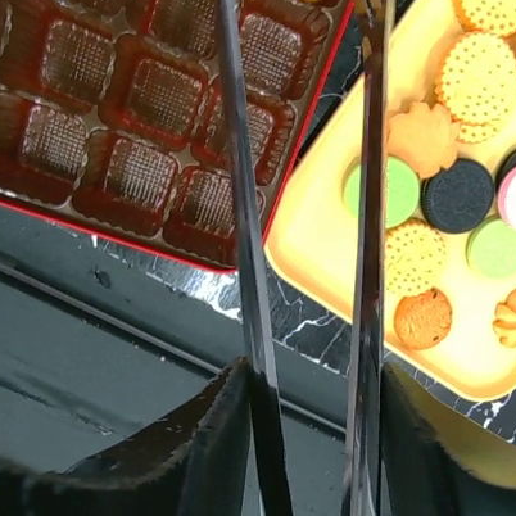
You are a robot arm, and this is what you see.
Comparing the black cookie at (458, 197) with the yellow tray at (312, 236), the object farther away from the gripper's fingertips is the black cookie.
Relative to the orange flower-shaped cookie at (424, 132), the yellow tray at (312, 236) is, in the camera's directions, 0.063 m left, 0.055 m down and 0.025 m forward.
